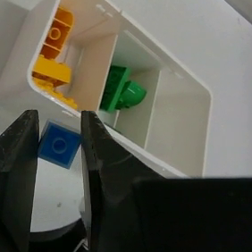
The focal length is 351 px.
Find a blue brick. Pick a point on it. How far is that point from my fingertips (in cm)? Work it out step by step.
Where the fingertips would meet: at (64, 118), depth: about 14.9 cm
Blue brick: at (59, 145), depth: about 14.9 cm
Forward = object depth - fingertip depth = 14.9 - 14.9 = 0.0 cm
Right of the fingertips: about -0.2 cm
Down from the fingertips: about 1.2 cm
Distance = sqrt(forward^2 + right^2 + down^2) = sqrt(0.0^2 + (-0.2)^2 + 1.2^2) = 1.2 cm
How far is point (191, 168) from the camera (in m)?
0.456
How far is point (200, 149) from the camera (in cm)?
46.0
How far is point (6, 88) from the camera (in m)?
0.351
